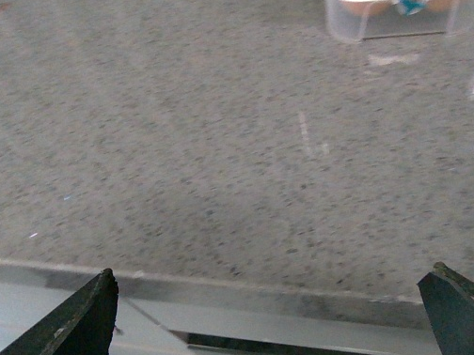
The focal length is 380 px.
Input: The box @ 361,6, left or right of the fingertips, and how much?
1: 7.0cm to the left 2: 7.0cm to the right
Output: 2
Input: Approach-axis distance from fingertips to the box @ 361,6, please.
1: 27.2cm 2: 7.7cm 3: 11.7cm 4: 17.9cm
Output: 4
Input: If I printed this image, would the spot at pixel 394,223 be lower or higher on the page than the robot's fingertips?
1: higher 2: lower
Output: 1
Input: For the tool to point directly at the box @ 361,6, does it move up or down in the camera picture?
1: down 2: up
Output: 2
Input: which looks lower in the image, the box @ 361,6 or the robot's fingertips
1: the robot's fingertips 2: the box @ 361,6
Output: 1
